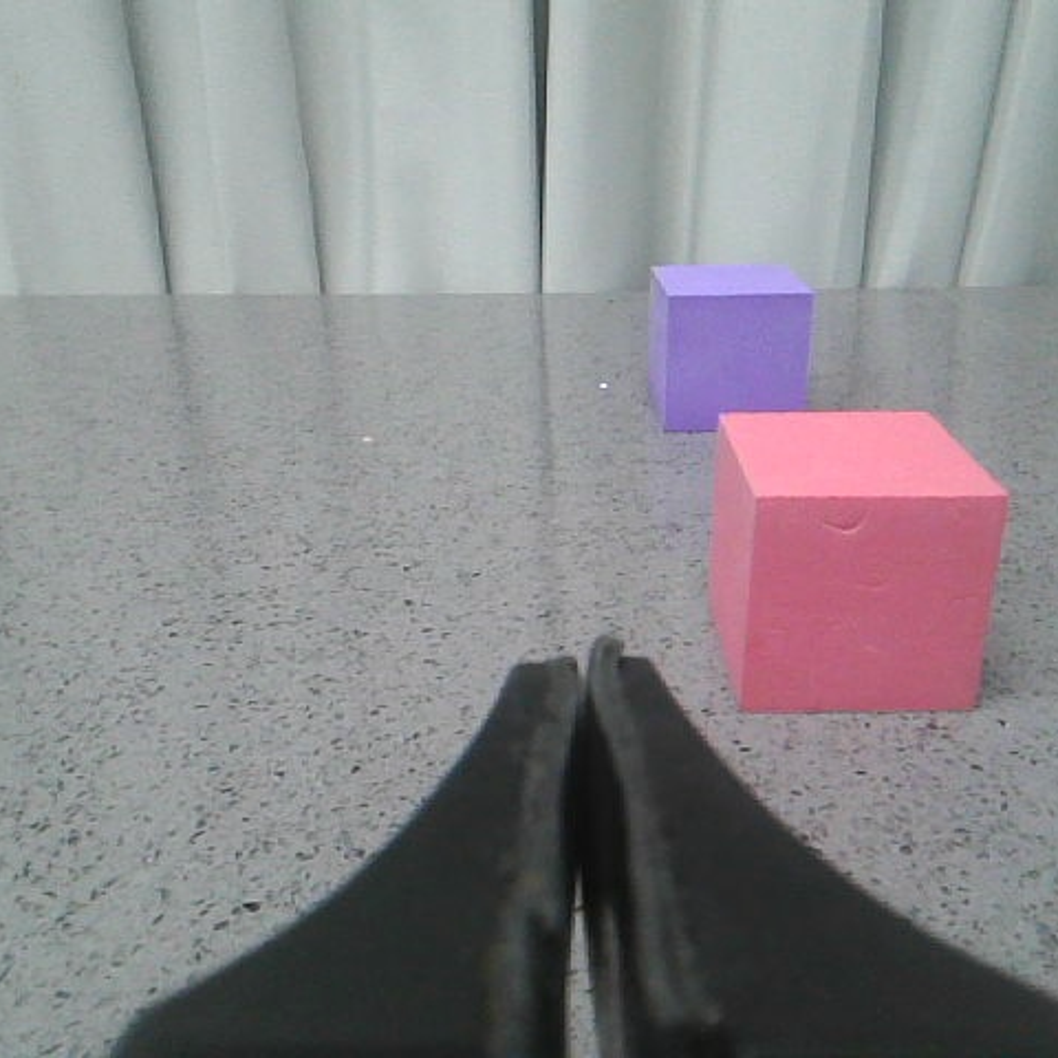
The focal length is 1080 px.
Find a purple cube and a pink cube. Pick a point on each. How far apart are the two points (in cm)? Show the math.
Purple cube: pixel (732, 325), depth ≈ 44.5 cm
Pink cube: pixel (858, 523), depth ≈ 25.1 cm
Gap across the image ≈ 7.4 cm
Depth gap = 44.5 - 25.1 = 19.4 cm
Total distance = √(gap across the image² + depth gap²) = √(7.4² + 19.4²) = 20.8 cm
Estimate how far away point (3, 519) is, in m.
0.38
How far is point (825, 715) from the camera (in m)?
0.27
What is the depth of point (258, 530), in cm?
37.4
